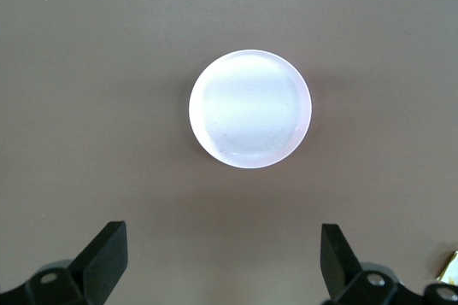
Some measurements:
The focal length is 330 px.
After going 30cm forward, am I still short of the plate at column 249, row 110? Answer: yep
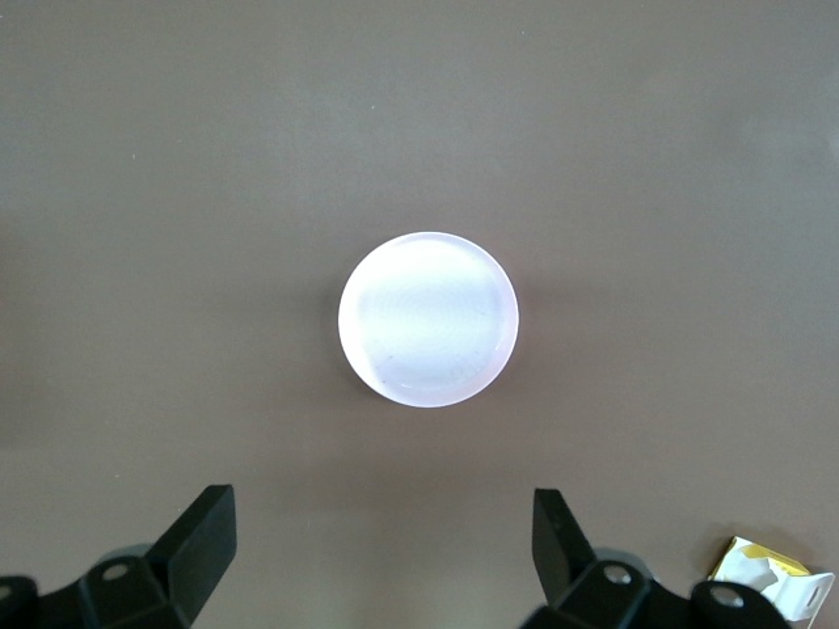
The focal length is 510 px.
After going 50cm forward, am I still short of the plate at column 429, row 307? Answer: nope
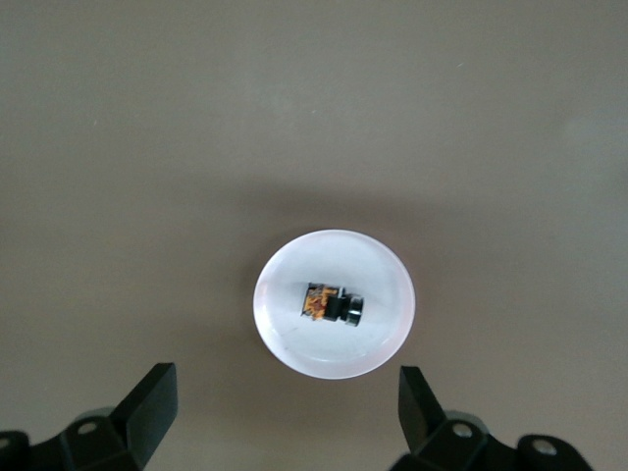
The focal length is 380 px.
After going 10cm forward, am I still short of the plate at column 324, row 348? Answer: yep
